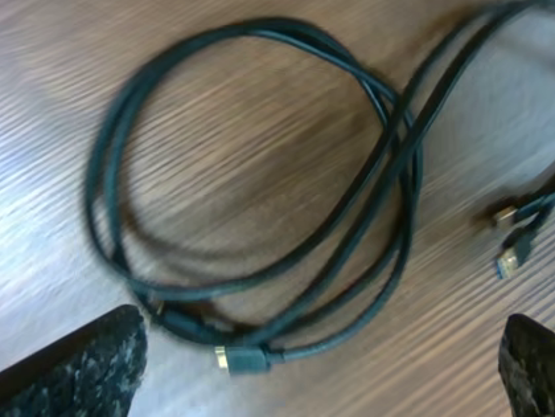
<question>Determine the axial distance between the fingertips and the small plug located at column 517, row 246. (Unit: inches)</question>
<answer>Approximately 4.4 in.</answer>
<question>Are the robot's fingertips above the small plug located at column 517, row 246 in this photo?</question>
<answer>Nope.</answer>
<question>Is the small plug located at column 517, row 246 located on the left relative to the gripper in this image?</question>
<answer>Nope.</answer>
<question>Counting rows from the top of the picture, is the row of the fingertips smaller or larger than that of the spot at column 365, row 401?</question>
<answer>Smaller.</answer>
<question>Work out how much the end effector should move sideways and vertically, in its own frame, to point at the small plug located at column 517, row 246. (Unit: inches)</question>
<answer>Right 3.9 in and down 2.2 in.</answer>
